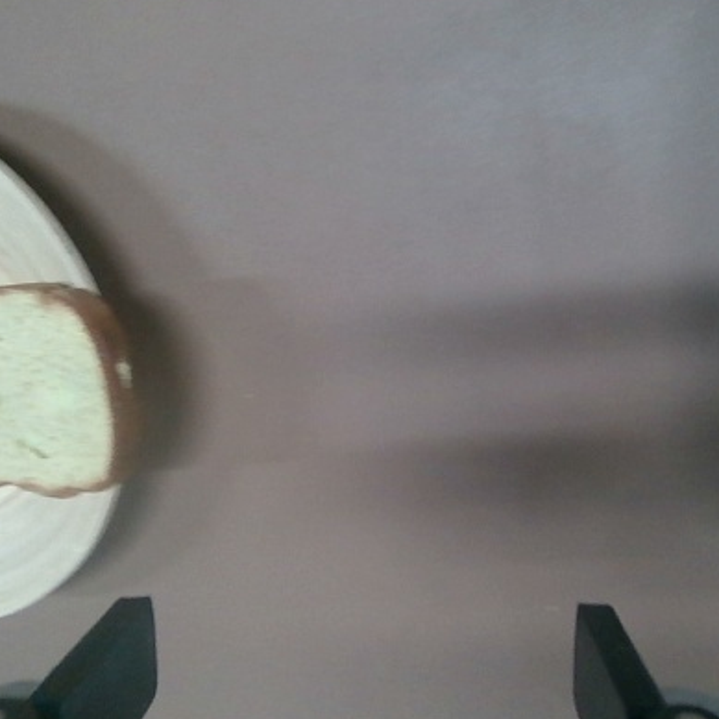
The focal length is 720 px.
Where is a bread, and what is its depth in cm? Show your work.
Location: (34, 361)
Endpoints: (17, 286), (55, 495)
Size in pixels = sqrt((55 - 17)**2 + (495 - 286)**2) = 212 px
Real size ~ 11.4 cm
Depth = focal length * real size / size in pixels = 720 * 11.4 / 212 = 38.7 cm
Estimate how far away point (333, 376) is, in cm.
38.2
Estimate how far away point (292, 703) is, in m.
0.44
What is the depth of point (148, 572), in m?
0.44
